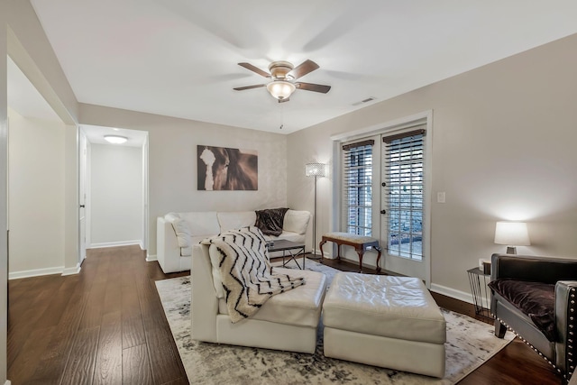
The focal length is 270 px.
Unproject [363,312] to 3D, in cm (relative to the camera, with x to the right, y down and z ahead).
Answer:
(49, 79, 176)

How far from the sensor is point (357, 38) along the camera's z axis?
2.26 metres

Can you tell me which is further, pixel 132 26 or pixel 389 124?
pixel 389 124

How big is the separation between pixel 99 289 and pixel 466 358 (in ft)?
12.3

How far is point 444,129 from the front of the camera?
3.10 m

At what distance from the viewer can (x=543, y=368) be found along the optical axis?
1796 millimetres

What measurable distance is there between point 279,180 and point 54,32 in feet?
13.5

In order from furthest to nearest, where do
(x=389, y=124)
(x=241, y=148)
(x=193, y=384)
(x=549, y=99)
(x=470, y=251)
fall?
(x=241, y=148), (x=389, y=124), (x=470, y=251), (x=549, y=99), (x=193, y=384)

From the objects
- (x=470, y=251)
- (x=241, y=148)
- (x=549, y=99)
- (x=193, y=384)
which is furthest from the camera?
(x=241, y=148)

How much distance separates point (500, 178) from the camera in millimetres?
2646

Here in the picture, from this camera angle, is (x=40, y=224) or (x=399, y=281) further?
(x=40, y=224)

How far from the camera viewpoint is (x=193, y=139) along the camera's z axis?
4.84 meters

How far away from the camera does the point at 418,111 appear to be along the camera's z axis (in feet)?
11.0

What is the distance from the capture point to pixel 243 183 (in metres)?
5.33

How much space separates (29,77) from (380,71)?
3220 millimetres

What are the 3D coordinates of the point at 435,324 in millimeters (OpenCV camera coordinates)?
(901, 804, 1635)

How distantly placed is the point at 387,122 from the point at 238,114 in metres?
2.35

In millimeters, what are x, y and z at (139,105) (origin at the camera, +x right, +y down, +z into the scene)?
(-2266, -1314, 4062)

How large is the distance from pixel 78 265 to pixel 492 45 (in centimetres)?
569

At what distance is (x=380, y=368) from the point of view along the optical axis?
1784mm

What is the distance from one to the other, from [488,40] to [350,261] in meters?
3.40

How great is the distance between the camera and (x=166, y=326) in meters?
2.33

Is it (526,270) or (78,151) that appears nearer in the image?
(526,270)
